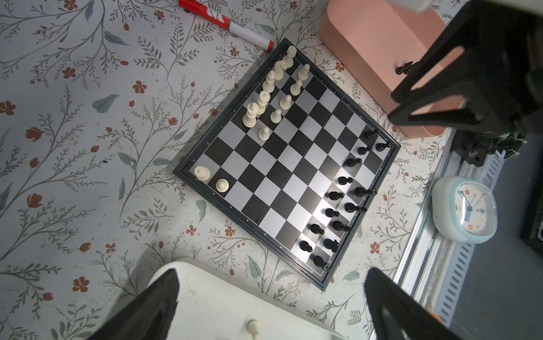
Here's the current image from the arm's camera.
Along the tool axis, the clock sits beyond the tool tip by 0.190 m.
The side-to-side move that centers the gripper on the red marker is 0.063 m to the left.
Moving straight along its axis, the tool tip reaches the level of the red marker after 0.285 m.
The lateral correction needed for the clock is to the right.
